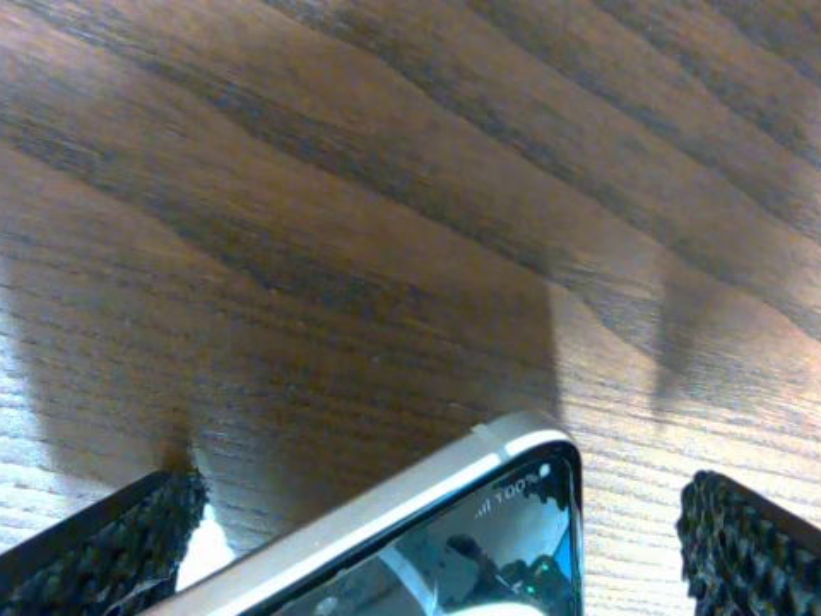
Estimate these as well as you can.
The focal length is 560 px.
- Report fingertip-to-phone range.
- 2.9 centimeters
